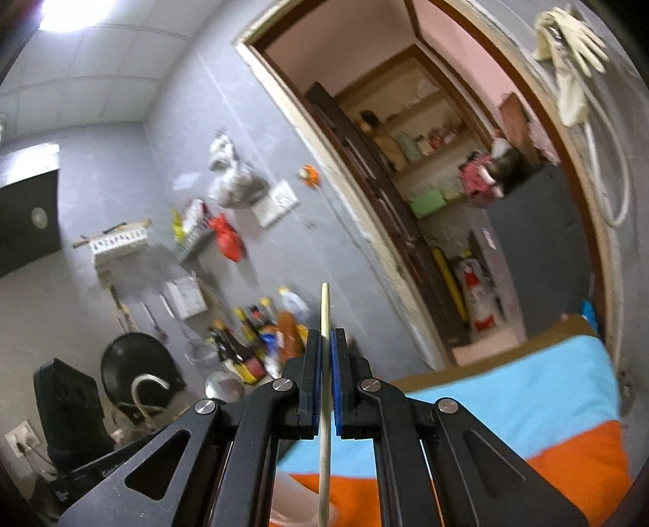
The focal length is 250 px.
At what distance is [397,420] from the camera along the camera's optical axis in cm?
6.0

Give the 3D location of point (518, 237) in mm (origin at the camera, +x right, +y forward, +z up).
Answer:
(790, 767, 132)

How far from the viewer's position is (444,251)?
1717 mm

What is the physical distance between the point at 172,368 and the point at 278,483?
773 millimetres

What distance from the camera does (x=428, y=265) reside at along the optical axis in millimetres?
1403

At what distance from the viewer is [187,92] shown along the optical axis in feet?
2.685

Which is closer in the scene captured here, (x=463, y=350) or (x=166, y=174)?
(x=166, y=174)

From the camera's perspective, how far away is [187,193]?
0.983 meters

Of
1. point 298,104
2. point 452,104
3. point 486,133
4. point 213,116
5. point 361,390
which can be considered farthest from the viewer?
point 452,104

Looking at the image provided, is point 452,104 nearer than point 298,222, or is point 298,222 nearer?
point 298,222

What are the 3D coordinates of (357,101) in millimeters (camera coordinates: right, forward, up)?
(301, 1729, 1424)

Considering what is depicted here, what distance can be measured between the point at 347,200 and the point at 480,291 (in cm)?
120.7

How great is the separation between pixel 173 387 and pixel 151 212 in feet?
2.572

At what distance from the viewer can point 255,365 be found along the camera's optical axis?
0.830 meters

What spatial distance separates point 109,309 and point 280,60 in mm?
1887

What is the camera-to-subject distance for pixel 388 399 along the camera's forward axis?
0.070m

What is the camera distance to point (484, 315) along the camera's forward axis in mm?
1395
